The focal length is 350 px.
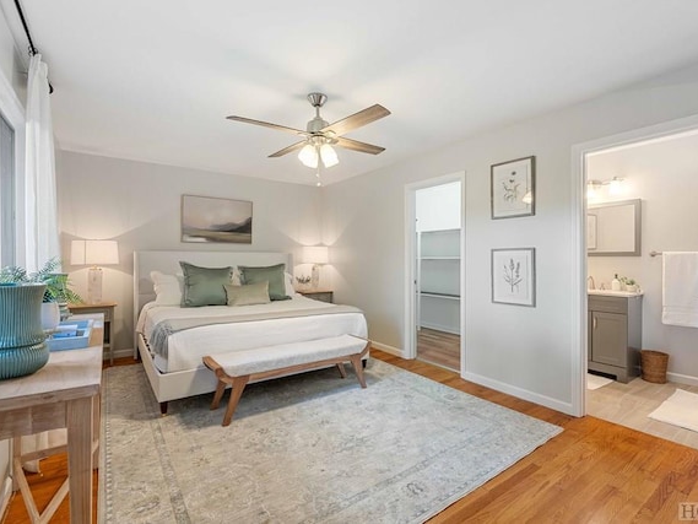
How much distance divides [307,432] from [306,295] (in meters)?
2.89

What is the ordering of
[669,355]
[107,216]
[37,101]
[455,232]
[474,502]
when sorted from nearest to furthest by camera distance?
1. [474,502]
2. [37,101]
3. [669,355]
4. [107,216]
5. [455,232]

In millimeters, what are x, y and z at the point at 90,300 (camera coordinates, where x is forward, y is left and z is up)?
(4110, 2884, -424)

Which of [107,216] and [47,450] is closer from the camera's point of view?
[47,450]

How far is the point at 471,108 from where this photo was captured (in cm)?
276

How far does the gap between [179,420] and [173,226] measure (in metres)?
2.80

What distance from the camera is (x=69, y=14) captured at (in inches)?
72.5

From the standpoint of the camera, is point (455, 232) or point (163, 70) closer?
point (163, 70)

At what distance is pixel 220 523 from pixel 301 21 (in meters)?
2.43

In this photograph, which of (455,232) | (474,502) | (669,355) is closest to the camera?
(474,502)

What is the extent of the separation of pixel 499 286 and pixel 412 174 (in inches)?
65.3

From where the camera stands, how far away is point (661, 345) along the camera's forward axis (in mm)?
3364

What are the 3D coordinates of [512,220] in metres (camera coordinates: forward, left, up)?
(3.06, -1.45, 0.37)

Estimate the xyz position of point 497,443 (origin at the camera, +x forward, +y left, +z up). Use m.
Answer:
(2.25, -0.97, -1.18)

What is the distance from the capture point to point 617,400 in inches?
113

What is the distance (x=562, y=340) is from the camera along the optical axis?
8.90 feet

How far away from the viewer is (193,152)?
4.15 meters

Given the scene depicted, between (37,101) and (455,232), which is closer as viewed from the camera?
(37,101)

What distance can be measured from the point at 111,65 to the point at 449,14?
2.08m

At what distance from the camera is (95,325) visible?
204 centimetres

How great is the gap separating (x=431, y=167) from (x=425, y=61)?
68.9 inches

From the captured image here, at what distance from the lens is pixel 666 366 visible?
128 inches

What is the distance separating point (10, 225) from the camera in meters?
2.29
